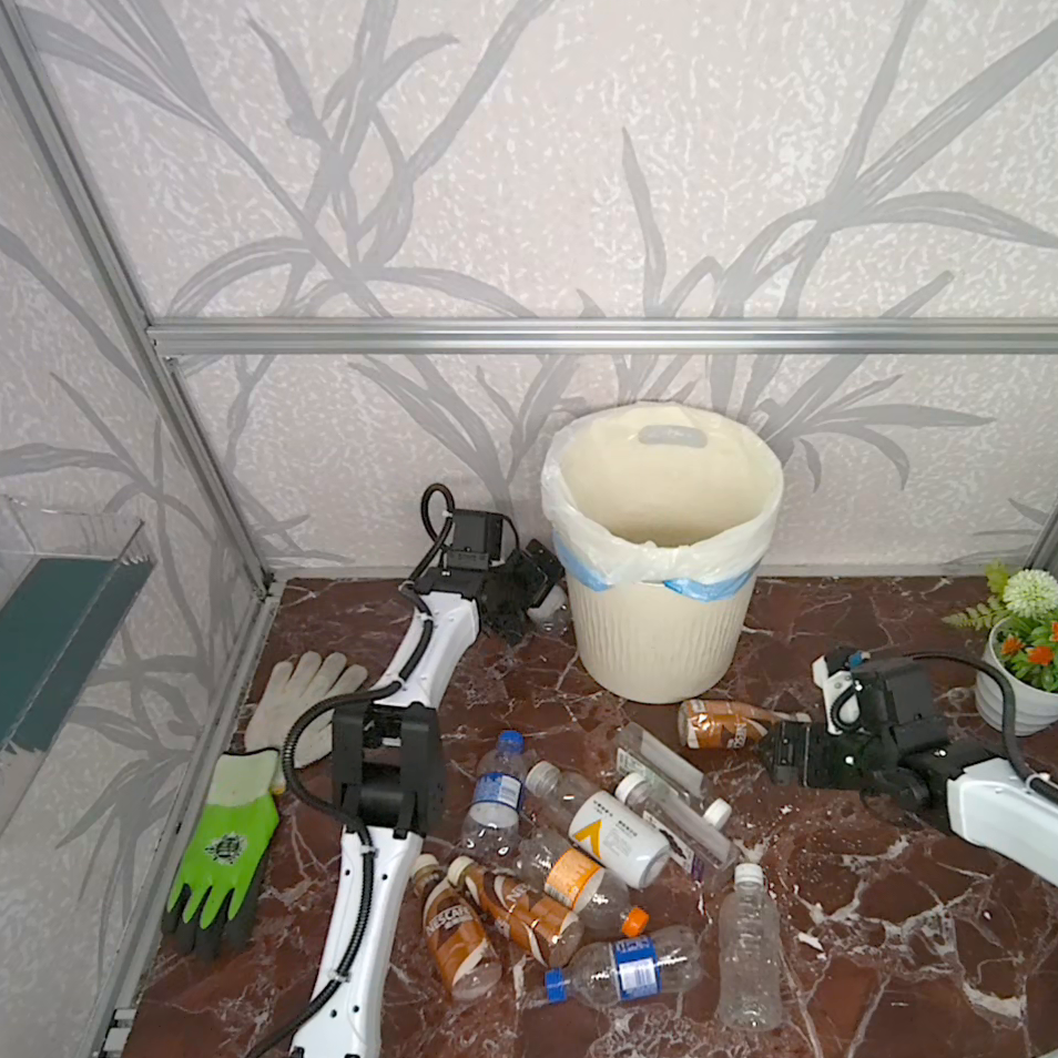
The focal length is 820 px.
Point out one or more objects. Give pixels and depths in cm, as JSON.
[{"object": "brown coffee drink bottle", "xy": [703, 723], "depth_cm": 100.1}, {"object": "brown bottle white cap", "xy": [457, 931], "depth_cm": 84.2}, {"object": "translucent white bin liner", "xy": [699, 491], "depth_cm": 106.7}, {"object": "empty clear bottle white cap", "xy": [749, 902], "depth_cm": 89.1}, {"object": "white ribbed trash bin", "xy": [661, 540], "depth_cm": 85.7}]
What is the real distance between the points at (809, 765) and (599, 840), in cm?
24.4
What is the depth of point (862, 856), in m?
0.953
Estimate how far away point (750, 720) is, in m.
1.010
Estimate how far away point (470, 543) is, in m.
0.963
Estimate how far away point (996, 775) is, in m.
0.634
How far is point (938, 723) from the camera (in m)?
0.726
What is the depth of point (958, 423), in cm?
110.5
